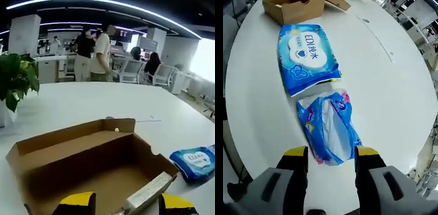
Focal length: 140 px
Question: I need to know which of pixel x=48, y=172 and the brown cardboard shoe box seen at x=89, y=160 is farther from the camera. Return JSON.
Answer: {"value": "brown cardboard shoe box seen at x=89, y=160"}

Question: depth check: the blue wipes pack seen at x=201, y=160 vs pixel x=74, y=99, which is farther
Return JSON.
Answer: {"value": "pixel x=74, y=99"}

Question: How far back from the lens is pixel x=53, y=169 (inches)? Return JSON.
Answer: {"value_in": 9.2}

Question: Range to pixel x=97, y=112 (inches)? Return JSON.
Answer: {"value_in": 24.0}

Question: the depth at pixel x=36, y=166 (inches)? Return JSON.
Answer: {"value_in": 8.5}

